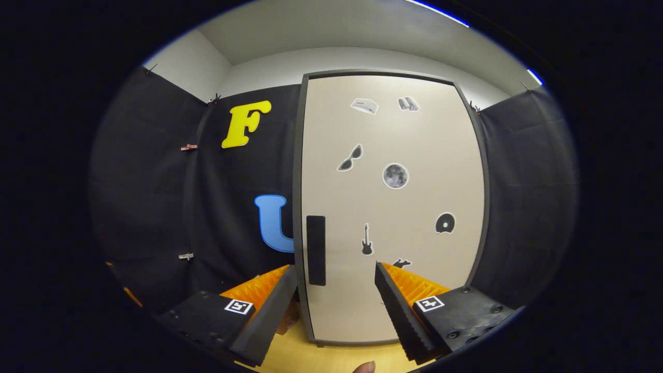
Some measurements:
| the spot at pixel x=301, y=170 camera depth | 10.4in |
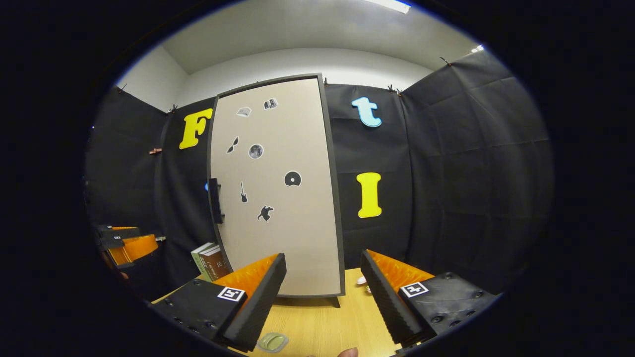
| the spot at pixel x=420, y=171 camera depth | 32.4in |
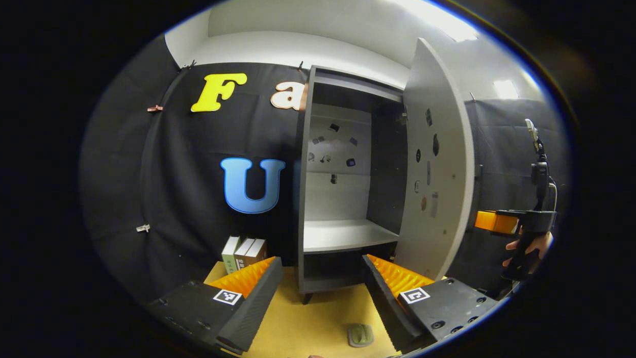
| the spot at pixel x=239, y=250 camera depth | 18.5in |
